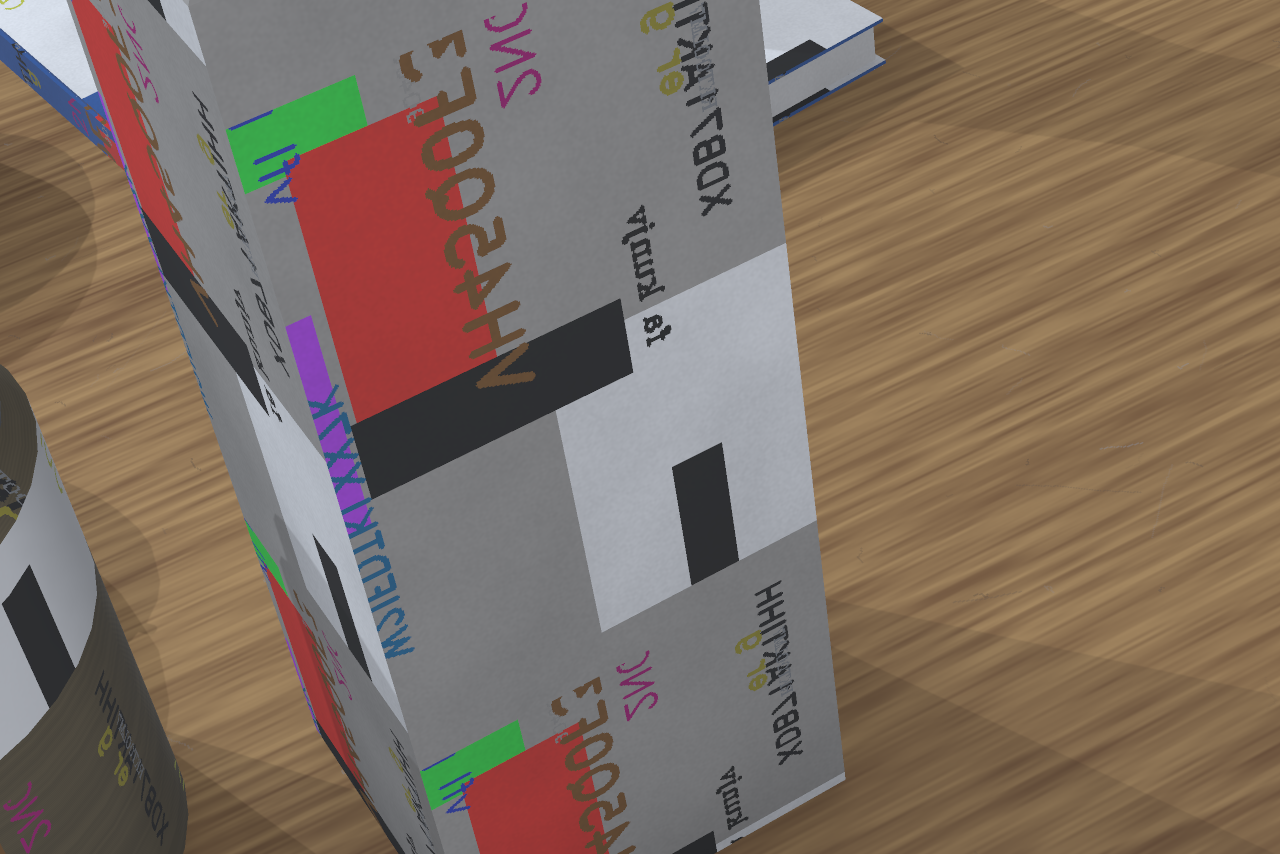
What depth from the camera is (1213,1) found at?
576mm

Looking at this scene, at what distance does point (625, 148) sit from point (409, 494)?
5.6 cm

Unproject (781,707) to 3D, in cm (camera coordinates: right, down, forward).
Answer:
(2.4, 4.7, 38.9)

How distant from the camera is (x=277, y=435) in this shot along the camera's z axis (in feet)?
1.090

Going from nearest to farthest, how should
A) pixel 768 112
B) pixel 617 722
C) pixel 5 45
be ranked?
1. pixel 768 112
2. pixel 617 722
3. pixel 5 45

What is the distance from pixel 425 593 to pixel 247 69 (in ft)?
0.299

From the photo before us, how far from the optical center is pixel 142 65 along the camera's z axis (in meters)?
0.300

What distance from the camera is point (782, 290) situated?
33.5 centimetres

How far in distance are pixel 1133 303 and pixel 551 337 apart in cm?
21.5

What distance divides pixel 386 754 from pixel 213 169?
0.393 feet

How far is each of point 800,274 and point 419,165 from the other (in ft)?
0.777

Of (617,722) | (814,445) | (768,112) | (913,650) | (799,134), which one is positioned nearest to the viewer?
(768,112)

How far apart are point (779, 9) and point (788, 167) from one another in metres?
0.050

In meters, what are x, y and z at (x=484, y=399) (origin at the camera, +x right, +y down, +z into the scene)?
(-0.021, -0.004, 0.316)

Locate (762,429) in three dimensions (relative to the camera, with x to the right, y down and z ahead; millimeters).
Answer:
(18, 0, 349)

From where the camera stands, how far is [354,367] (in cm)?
30.2

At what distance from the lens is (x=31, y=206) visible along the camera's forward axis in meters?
0.577

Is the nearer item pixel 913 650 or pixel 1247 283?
pixel 913 650

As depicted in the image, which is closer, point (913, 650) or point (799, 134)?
point (913, 650)

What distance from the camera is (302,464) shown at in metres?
0.324

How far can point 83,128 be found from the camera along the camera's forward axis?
595mm

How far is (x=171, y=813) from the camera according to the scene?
15.97 inches

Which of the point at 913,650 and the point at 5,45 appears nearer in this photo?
the point at 913,650
